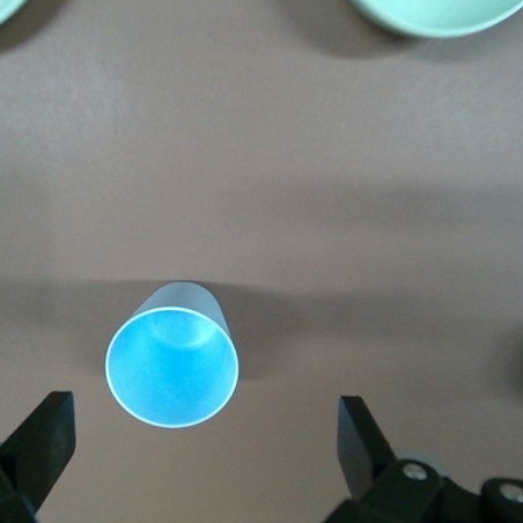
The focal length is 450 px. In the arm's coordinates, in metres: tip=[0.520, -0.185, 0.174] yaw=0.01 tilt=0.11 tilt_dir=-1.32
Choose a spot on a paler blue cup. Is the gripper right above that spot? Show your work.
Paler blue cup: at (170, 360)
Spot straight below the gripper: (213, 317)
Error right in the image ~ -0.033 m
Error up in the image ~ -0.050 m
Image right, in the arm's axes = (cos(yaw), sin(yaw)) = (cos(0.01), sin(0.01)) = (1.000, 0.010)
Image up, in the arm's axes = (-sin(yaw), cos(yaw)) = (-0.010, 1.000)
Move = error right * image right + error up * image up = -0.033 * (1.000, 0.010) + (-0.050) * (-0.010, 1.000) = (-0.033, -0.050) m
New position = tip + move = (0.520, -0.185) + (-0.033, -0.050) = (0.487, -0.235) m
Distance to move = sqrt((-0.033)**2 + (-0.050)**2) = 0.060 m
Lined up (within 0.02 m)? 0.060 >= 0.02, so no
